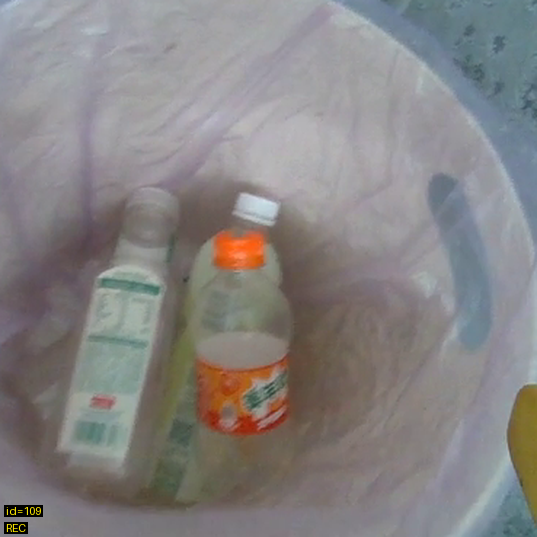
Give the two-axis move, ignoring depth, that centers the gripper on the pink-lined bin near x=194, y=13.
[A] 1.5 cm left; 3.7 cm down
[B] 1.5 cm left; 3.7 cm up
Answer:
B
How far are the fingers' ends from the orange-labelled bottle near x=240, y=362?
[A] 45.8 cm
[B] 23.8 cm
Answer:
B
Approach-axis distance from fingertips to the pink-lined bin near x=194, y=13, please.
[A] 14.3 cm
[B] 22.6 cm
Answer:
B
